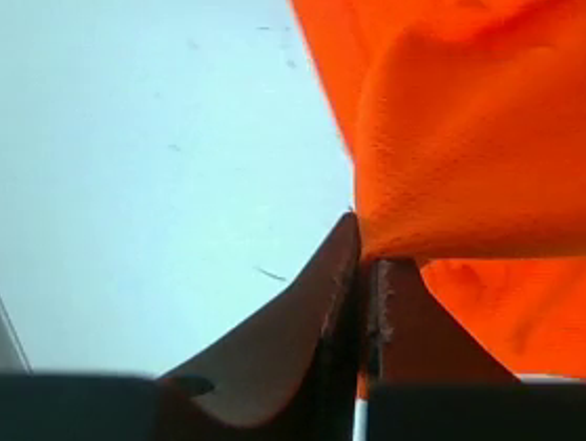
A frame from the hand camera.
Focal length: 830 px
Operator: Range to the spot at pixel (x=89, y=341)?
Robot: Approx. 40.0 centimeters.
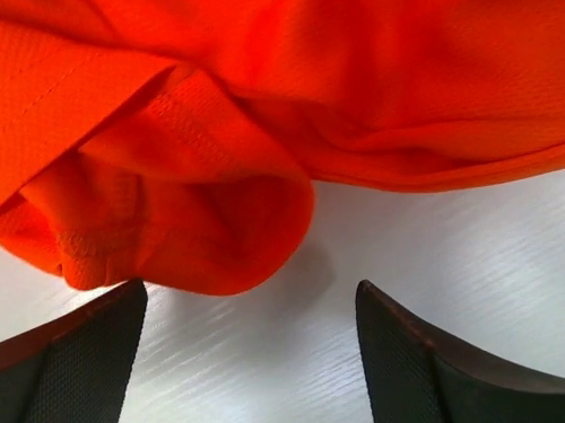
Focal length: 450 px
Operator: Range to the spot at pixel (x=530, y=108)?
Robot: Approx. 12.7 centimeters.
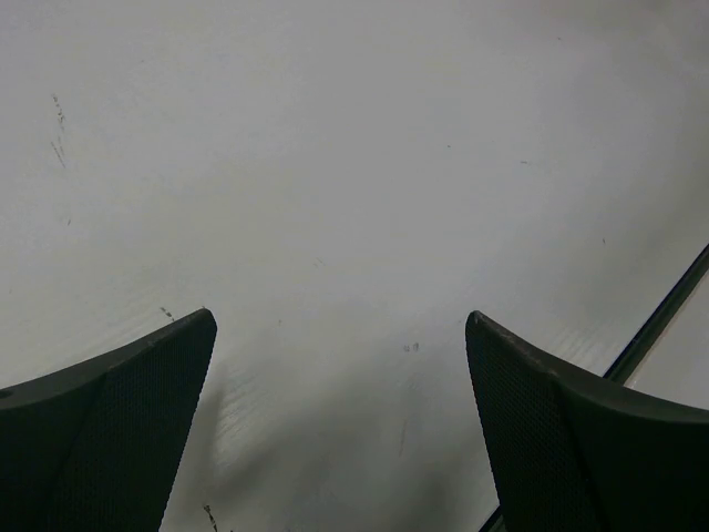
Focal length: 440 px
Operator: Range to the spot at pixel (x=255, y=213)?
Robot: Approx. 22.6 centimeters.
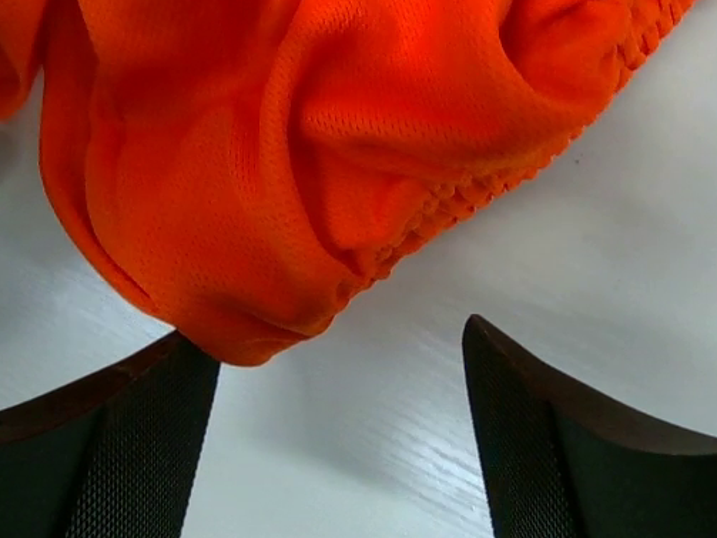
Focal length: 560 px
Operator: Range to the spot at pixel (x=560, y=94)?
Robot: Approx. 11.3 centimeters.
